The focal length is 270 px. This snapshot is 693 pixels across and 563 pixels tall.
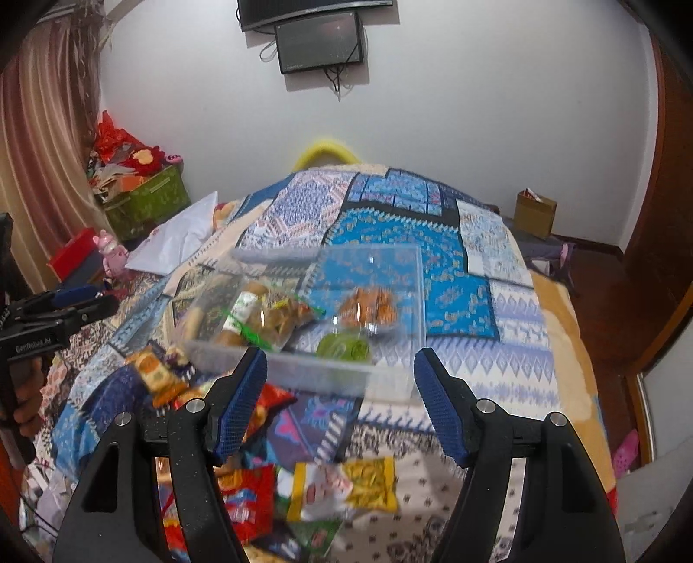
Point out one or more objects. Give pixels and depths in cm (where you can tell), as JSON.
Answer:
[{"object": "bed", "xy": [511, 346], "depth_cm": 25.1}, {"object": "green strip", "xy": [253, 335], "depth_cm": 28.7}, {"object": "clear box", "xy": [390, 268]}, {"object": "brown cookie roll", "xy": [240, 314], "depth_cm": 30.7}, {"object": "orange snack bag", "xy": [368, 305], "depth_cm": 28.2}, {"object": "green cup", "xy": [344, 346], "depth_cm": 24.2}]

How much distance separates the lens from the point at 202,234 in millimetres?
837

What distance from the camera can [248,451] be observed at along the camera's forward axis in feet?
0.68

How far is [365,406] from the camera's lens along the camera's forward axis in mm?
237

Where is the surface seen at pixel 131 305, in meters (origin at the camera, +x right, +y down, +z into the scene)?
(-0.640, 0.056, 0.645)

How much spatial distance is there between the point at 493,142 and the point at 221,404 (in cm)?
146.7

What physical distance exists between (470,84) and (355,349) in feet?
4.34

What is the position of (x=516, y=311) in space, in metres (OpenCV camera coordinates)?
(0.233, 0.032, 0.296)

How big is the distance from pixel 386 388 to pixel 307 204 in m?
0.41

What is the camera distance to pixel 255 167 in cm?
139.1

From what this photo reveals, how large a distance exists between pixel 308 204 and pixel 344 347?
36.5 cm

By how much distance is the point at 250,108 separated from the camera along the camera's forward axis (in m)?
1.14

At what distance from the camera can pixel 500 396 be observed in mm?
210

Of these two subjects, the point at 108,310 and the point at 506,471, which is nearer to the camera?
the point at 506,471

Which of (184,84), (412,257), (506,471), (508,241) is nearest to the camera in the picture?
(506,471)

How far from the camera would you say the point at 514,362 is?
23.4cm

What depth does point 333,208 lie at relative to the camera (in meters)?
0.50

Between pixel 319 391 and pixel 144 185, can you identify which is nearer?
pixel 319 391
